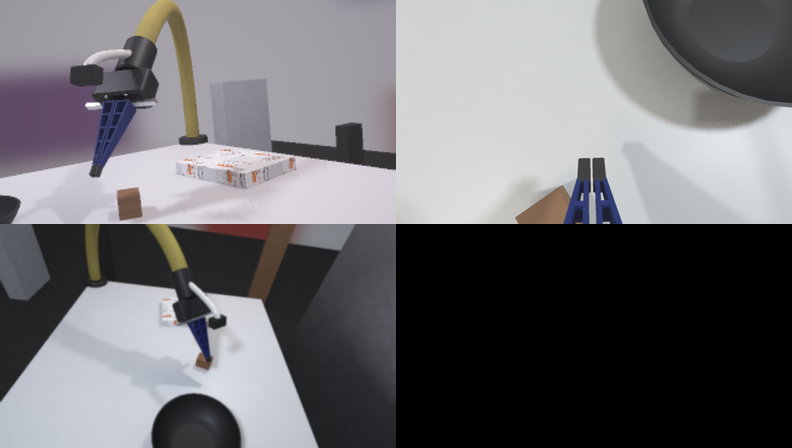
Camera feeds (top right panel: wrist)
Move the end effector until it points at the bowl — how far in each direction, sideways and vertical? [centimetres] 12.8 cm to the right, then 3.6 cm up
Estimate how much forward motion is left before the fingertips come level with the bowl. [centimetres] 11.6 cm
